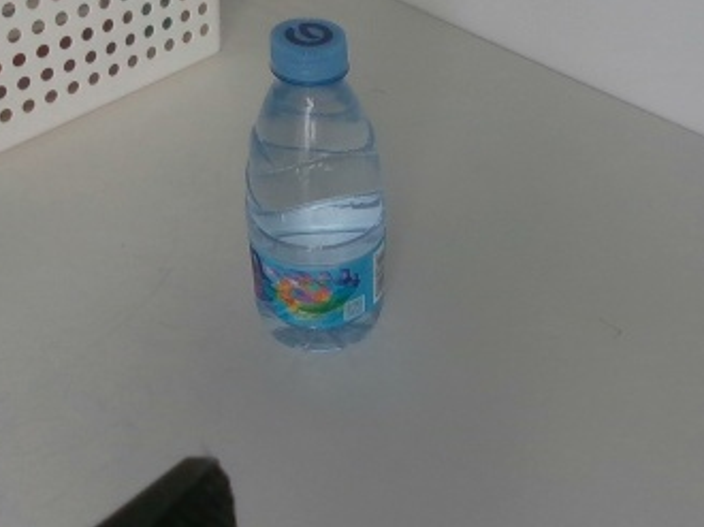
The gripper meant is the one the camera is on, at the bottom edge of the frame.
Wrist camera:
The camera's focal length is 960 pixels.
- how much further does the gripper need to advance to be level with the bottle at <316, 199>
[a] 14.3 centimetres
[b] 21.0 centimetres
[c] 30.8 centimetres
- [c] 30.8 centimetres
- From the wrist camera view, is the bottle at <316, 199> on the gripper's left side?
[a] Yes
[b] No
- [a] Yes
